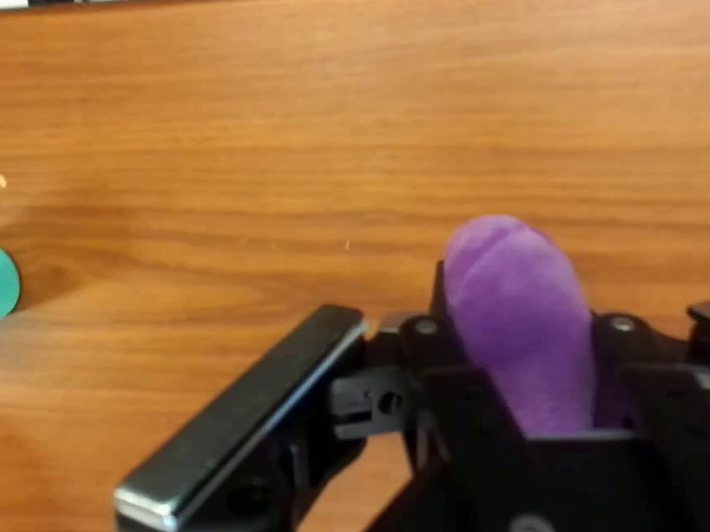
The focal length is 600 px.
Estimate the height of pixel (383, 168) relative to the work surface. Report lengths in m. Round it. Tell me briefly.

Measured up from the work surface, pixel (383, 168) is at 0.00 m.

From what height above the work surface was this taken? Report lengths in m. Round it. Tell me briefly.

The lens's height over the work surface is 0.25 m.

